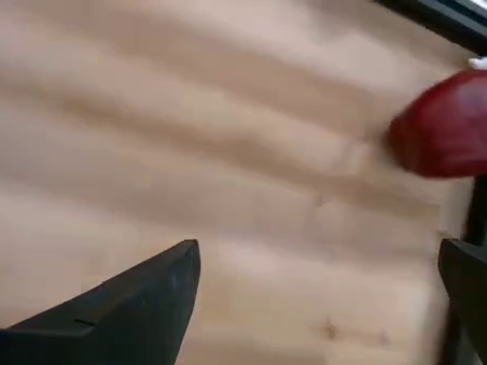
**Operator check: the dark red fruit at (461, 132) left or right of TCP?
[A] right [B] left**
[A] right

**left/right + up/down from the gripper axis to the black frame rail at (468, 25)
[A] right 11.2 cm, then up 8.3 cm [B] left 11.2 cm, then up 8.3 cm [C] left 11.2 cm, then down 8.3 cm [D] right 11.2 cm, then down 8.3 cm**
[A] right 11.2 cm, then up 8.3 cm

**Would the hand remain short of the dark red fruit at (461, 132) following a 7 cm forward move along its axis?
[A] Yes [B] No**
[A] Yes

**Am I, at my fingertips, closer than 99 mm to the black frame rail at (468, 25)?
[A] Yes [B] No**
[B] No

